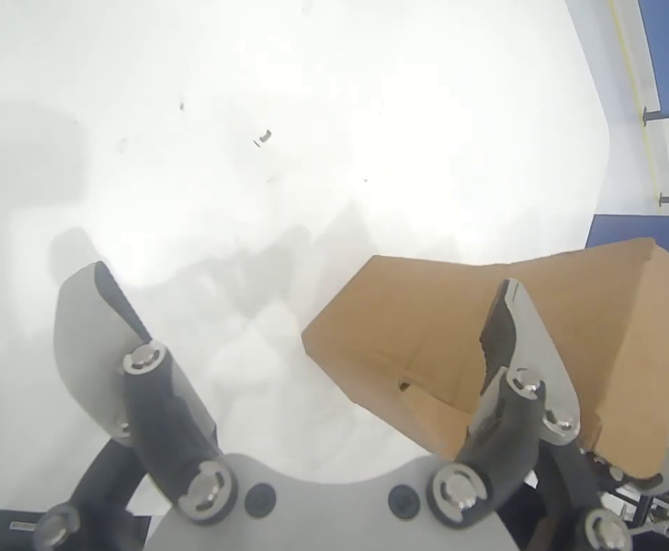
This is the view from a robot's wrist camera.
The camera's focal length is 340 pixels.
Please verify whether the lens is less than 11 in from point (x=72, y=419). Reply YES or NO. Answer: YES
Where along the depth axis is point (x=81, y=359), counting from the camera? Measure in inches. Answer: 3 in
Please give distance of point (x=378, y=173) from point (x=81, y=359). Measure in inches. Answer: 8 in
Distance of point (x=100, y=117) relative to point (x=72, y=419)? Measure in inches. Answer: 5 in
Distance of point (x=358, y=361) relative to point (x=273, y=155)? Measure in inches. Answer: 5 in
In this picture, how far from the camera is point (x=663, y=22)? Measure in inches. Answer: 86 in
